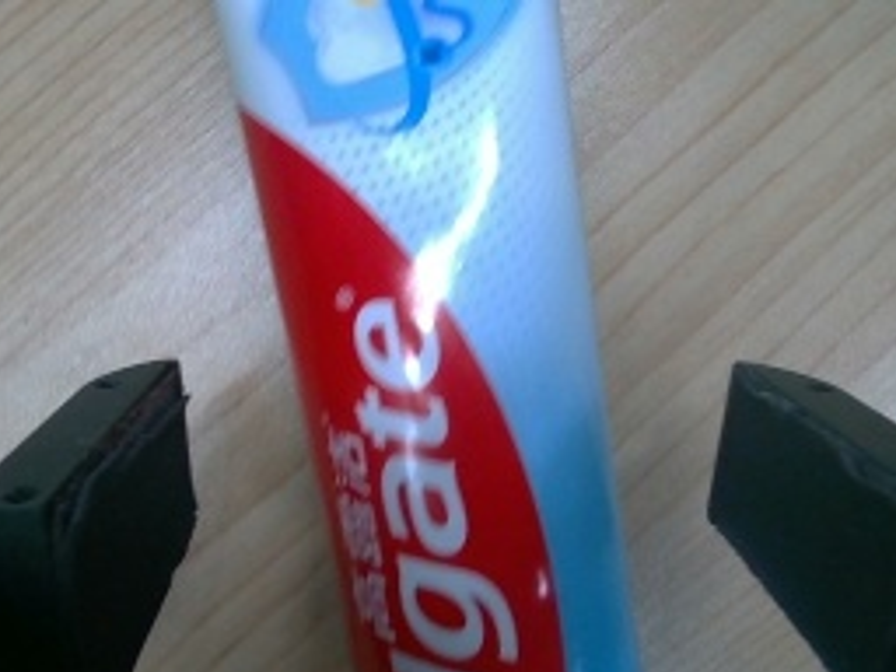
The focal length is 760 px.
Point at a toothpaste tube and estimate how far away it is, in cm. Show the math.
Position in the image: (404, 92)
Edge pixels: (312, 434), (600, 397)
Size in the image = sqrt((600 - 312)^2 + (434 - 397)^2) = 290 px
True size ≈ 3.6 cm
Depth = focal length * true size / size in the image = 760 * 3.6 / 290 = 9.4 cm
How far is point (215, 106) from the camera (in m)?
0.115
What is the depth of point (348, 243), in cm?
8.9
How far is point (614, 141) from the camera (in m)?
0.117
